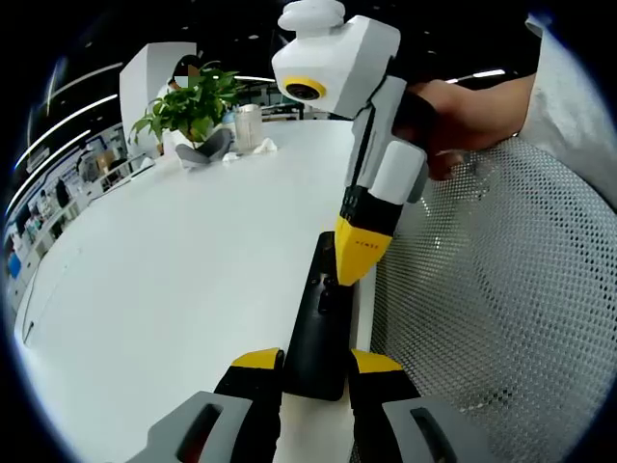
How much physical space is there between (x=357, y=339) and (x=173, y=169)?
707 mm

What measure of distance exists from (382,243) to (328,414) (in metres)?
0.110

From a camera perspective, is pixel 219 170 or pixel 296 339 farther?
pixel 219 170

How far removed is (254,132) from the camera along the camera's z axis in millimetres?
494

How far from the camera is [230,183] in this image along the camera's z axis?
0.350m

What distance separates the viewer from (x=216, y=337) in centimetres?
13.2

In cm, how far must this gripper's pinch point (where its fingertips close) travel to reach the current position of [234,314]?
7.1

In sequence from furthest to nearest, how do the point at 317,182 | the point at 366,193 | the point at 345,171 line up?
the point at 345,171 → the point at 317,182 → the point at 366,193

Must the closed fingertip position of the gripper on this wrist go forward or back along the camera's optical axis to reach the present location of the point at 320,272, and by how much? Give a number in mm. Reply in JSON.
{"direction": "forward", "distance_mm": 36}

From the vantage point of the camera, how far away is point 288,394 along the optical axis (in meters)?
0.105

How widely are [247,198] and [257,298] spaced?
193 mm

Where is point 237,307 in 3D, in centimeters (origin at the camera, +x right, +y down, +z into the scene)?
(-6.8, 5.0, 15.5)

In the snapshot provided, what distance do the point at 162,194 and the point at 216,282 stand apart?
0.350 m

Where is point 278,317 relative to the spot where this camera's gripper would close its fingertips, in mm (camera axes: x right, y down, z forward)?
(-30, 4, 25)

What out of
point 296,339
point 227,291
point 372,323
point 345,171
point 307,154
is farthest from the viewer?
point 307,154

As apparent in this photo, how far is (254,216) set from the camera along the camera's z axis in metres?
0.259

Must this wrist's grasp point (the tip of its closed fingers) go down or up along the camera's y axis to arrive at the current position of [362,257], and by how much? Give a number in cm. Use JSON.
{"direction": "up", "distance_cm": 4.5}

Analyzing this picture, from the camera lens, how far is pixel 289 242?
21.8 centimetres

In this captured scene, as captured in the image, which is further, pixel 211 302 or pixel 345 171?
pixel 345 171

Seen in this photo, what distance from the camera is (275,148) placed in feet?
1.709

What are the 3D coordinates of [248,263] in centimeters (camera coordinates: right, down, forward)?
(-7.1, 1.6, 19.4)

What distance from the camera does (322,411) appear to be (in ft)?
0.316

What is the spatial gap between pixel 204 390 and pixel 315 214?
0.228 meters

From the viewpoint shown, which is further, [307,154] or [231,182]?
[307,154]

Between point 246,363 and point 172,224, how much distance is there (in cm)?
27.3

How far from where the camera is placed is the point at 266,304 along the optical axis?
0.159 m

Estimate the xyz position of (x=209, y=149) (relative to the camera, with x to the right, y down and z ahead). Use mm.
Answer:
(-334, -299, 500)
